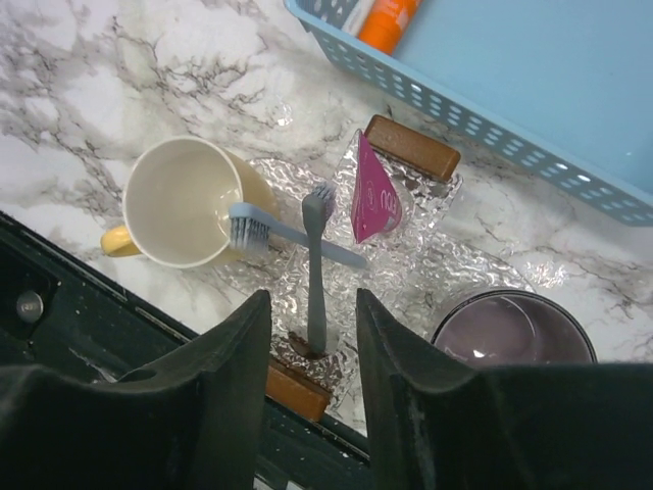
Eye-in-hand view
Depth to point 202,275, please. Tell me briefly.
The distance from the camera to point 202,275 is 13.9 in.
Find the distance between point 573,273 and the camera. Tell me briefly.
The depth of point 573,273 is 11.5 in.
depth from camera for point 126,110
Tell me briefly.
Looking through the camera, point 126,110 is about 14.6 in away.
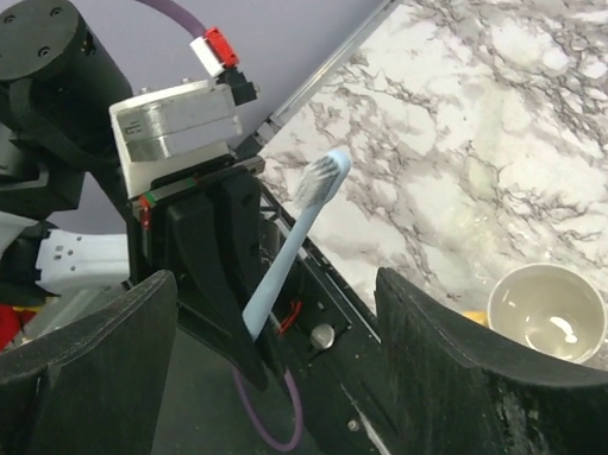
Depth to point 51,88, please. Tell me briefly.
The distance from the camera to point 51,88 is 8.9 in.
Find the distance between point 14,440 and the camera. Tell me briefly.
The depth of point 14,440 is 2.5 in.
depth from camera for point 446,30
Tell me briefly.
Looking through the camera, point 446,30 is about 24.5 in away.
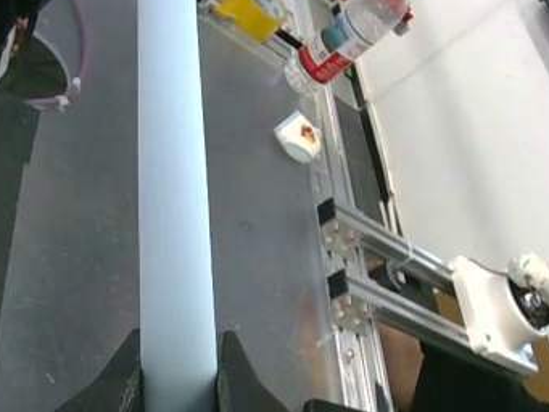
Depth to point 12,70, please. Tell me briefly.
The distance from the camera to point 12,70 is 22.4 in.
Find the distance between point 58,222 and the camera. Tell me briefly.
The depth of point 58,222 is 20.4 in.
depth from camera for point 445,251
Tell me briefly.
Looking through the camera, point 445,251 is about 100.9 in away.
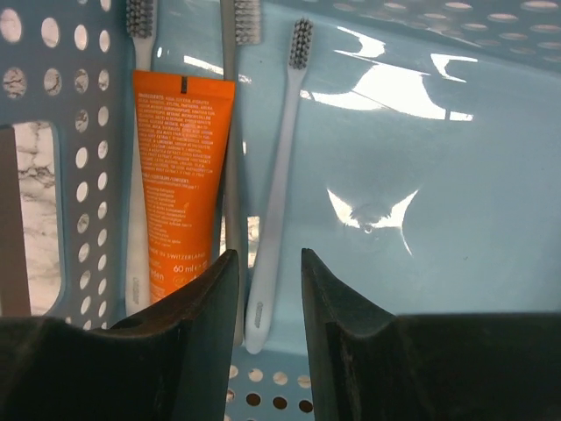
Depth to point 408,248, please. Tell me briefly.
The distance from the camera to point 408,248 is 7.7 in.
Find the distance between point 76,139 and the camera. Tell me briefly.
The depth of point 76,139 is 5.2 in.
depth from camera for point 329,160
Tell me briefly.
Looking through the camera, point 329,160 is about 6.9 in away.
